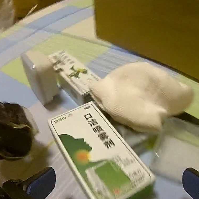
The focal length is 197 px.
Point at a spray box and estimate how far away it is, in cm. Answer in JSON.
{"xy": [101, 159], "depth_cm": 17.3}
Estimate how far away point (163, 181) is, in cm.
19.3
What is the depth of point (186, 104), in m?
0.216
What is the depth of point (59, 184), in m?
0.188
